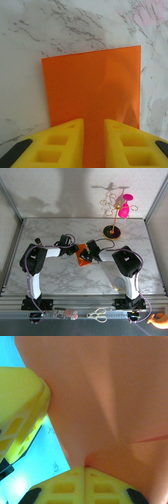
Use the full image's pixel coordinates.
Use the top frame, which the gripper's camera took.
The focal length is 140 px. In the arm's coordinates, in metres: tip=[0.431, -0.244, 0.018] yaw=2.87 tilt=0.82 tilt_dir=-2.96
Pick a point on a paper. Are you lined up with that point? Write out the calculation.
Paper: pixel (91, 87)
Where the gripper would land if lowered vertically: (89, 123)
Offset right in the image ≈ 0.002 m
Offset up in the image ≈ 0.026 m
Image right, in the arm's axes = (cos(yaw), sin(yaw)) = (cos(2.87), sin(2.87)) = (-0.963, 0.268)
Image up, in the arm's axes = (-sin(yaw), cos(yaw)) = (-0.268, -0.963)
Move = offset right * image right + offset up * image up = 0.002 * (-0.963, 0.268) + 0.026 * (-0.268, -0.963) = (-0.009, -0.025) m
Goal = tip + move = (0.431, -0.244) + (-0.009, -0.025) = (0.422, -0.269) m
Length of the move = sqrt((-0.009)^2 + (-0.025)^2) = 0.027 m
Lined up (within 0.02 m)? 0.027 >= 0.02, so no
